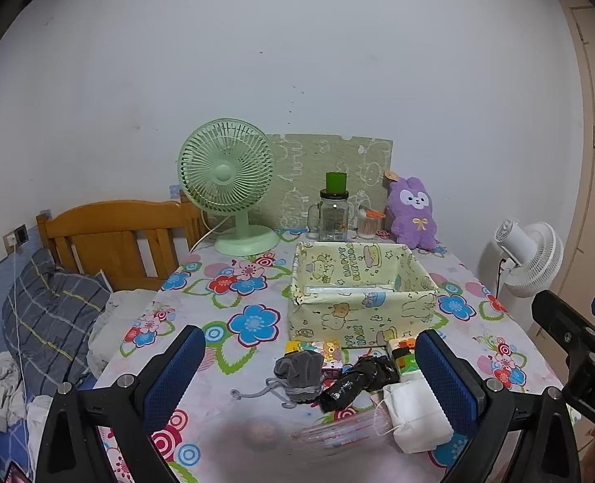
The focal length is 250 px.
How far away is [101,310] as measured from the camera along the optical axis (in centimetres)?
64.2

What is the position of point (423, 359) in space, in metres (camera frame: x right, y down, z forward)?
(0.055, 0.051, 0.091)

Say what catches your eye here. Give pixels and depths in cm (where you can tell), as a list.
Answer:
- crumpled black bag (359,383): 23.6 cm
- pale yellow cartoon-print fabric box (361,297): 28.4 cm
- wooden bed headboard (112,235): 74.7 cm
- green desk fan (227,182): 48.9 cm
- grey drawstring pouch (299,375): 24.4 cm
- clear plastic sleeve (335,436)

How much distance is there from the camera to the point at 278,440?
0.667 feet

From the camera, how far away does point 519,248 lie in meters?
0.583

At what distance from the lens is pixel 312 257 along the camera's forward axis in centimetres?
42.9

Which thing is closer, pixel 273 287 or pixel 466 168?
pixel 273 287

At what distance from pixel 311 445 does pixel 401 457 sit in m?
0.097

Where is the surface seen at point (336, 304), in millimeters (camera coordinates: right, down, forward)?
(45, 74, 288)

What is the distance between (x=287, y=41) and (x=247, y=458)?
862 millimetres

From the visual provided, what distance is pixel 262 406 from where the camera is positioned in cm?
24.5

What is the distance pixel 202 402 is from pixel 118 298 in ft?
1.713

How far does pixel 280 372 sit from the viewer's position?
246 millimetres

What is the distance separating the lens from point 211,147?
18.31 inches

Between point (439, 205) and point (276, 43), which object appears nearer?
point (276, 43)

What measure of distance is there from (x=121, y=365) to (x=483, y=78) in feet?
3.849

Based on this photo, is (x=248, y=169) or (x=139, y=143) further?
(x=139, y=143)

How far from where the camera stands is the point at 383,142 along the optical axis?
2.178 ft
